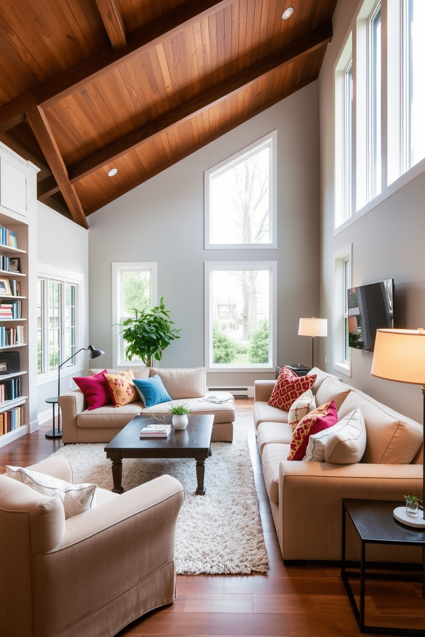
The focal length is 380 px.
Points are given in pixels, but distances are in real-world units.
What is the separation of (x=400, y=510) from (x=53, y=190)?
525cm

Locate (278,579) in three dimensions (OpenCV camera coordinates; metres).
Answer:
(0.34, 1.37, 1.98)

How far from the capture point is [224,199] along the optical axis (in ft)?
21.1

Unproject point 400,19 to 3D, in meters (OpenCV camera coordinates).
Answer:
(1.54, -2.46, 3.11)

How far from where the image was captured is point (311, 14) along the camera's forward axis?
4.88m

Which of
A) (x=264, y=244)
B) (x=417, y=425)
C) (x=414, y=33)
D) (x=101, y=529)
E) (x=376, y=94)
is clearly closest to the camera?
(x=101, y=529)

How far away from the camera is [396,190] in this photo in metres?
3.00

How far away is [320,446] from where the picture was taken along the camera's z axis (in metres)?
2.10

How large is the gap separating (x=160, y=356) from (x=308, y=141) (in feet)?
14.0

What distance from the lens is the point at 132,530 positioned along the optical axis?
157cm

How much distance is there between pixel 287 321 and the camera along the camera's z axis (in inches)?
249

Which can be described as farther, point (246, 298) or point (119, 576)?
point (246, 298)

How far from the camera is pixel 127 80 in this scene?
4.27m

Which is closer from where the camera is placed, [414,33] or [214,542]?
[214,542]

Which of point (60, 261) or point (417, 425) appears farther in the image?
point (60, 261)

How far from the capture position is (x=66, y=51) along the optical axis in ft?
12.0

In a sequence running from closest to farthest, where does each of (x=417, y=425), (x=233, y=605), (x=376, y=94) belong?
(x=233, y=605)
(x=417, y=425)
(x=376, y=94)

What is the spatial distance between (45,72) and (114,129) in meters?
1.24

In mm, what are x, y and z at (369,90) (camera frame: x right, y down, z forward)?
(1563, -2267, 3771)

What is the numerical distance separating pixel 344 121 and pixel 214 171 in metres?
2.23

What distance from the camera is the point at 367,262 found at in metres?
3.77

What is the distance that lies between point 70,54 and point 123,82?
697 mm

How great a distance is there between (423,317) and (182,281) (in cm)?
426
